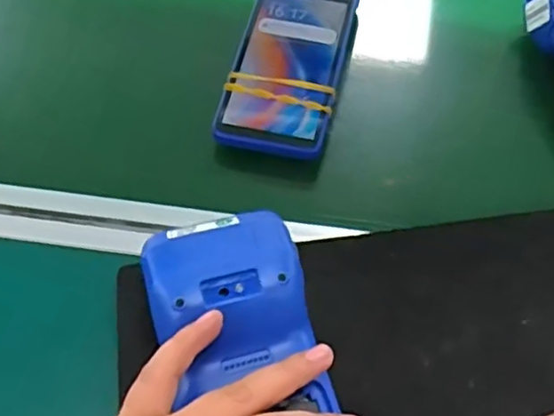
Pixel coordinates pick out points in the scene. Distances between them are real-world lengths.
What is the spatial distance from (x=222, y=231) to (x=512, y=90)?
332 mm

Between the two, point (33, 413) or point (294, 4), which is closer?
point (33, 413)

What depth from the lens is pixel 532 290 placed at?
1.283 ft

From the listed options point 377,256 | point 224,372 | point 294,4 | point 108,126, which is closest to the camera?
point 224,372

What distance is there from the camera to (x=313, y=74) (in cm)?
49.5

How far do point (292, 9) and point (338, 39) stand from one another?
5.2 centimetres

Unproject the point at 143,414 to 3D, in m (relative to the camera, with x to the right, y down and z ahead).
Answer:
(-0.062, 0.096, 0.310)

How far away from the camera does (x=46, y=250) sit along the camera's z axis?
0.426 m

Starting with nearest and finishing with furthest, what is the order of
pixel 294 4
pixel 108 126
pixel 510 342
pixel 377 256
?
pixel 510 342 → pixel 377 256 → pixel 294 4 → pixel 108 126

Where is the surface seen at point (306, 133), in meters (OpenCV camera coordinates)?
(0.022, -0.054, 0.467)

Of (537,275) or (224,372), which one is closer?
(224,372)

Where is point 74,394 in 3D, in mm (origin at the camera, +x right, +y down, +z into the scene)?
(-119, 109, 395)

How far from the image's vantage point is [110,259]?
0.432 meters

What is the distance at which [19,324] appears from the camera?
40.3 centimetres

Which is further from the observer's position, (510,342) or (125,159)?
(125,159)

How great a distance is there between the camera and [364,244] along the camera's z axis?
415mm

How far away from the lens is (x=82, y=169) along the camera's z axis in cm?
171.5

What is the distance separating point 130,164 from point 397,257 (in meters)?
1.436

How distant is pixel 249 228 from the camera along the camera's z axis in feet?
1.175

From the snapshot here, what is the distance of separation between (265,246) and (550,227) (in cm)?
20.4

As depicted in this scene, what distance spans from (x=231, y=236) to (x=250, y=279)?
0.028 meters

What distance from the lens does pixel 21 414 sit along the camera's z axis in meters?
0.384

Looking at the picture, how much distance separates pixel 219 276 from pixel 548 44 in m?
0.354
